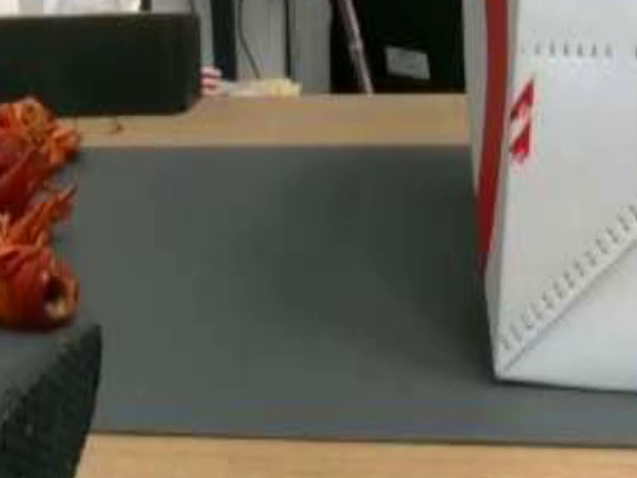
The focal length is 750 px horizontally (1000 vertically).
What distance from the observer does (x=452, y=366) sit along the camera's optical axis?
312mm

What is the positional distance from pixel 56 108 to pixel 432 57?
1.898 m

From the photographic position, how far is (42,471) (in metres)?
0.099

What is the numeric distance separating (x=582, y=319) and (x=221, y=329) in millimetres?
162

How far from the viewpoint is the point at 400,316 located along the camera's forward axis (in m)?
0.356

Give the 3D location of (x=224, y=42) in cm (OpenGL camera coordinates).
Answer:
(-18.2, 28.5, -150.8)

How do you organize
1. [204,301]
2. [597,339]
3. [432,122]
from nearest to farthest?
[597,339] < [204,301] < [432,122]

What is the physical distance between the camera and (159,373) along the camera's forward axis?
316 millimetres

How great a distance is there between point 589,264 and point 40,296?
0.784 ft

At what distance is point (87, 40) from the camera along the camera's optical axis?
796mm

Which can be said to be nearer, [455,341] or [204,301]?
[455,341]

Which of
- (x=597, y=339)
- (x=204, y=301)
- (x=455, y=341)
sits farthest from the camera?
(x=204, y=301)

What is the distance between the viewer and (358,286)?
1.283ft

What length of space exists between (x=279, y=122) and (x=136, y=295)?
372mm

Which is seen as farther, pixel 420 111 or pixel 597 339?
pixel 420 111

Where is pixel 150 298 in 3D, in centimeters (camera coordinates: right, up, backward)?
(-8.5, -2.4, -38.3)

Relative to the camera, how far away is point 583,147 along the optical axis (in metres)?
0.267

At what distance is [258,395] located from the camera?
0.298 m

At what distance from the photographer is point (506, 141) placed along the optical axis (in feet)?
0.903

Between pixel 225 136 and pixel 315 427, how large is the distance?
17.63 inches

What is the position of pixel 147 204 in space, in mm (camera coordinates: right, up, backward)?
(-118, 16, -526)

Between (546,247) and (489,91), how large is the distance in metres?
0.065

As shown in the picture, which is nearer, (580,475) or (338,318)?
(580,475)
